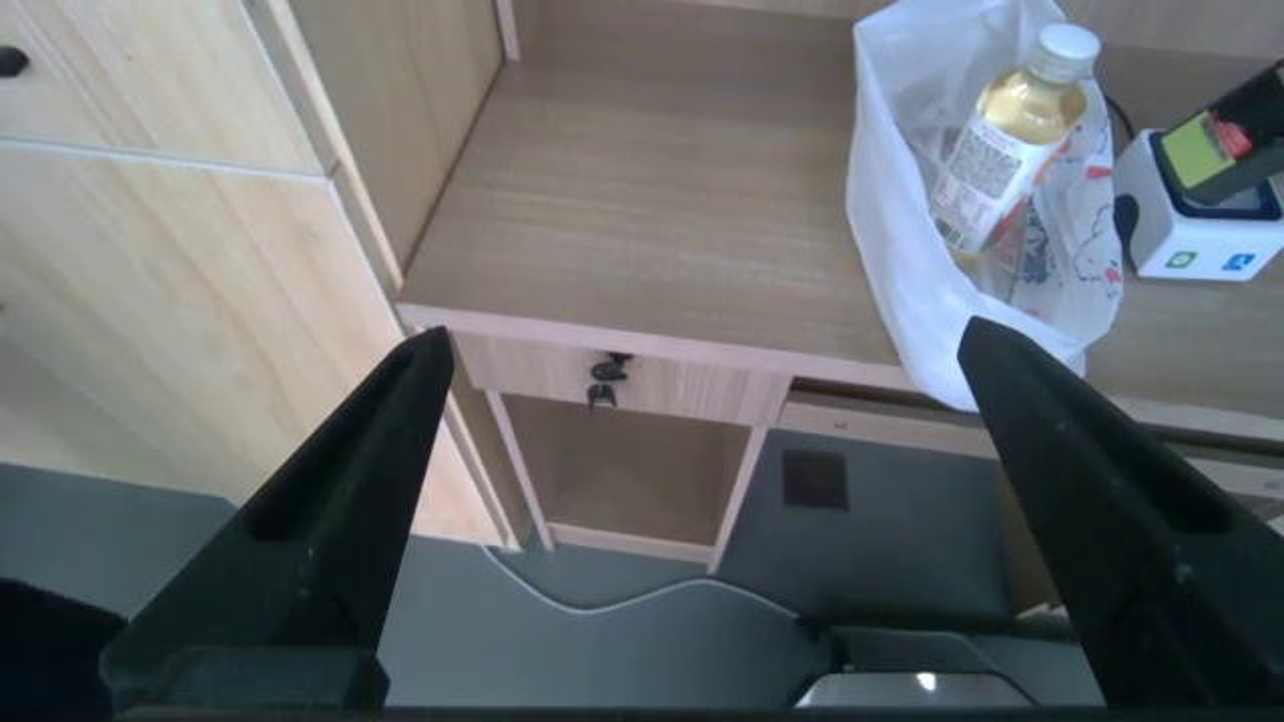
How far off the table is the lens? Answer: It's 39.8 centimeters up.
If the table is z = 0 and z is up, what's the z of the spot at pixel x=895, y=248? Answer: It's 7.4 centimeters up.
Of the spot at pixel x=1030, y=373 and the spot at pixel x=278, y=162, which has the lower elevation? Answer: It's the spot at pixel x=278, y=162.
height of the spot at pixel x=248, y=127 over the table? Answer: It's 14.1 centimeters up.
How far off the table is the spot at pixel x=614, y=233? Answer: Its height is 0.0 centimeters.
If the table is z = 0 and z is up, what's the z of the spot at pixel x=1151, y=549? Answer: It's 32.1 centimeters up.
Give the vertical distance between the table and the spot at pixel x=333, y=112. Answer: Its height is 14.4 centimeters.
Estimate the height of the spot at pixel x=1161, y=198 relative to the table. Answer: Its height is 5.5 centimeters.
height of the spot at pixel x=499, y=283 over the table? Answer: Its height is 0.0 centimeters.
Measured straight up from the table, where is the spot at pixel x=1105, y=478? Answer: It's 31.7 centimeters up.
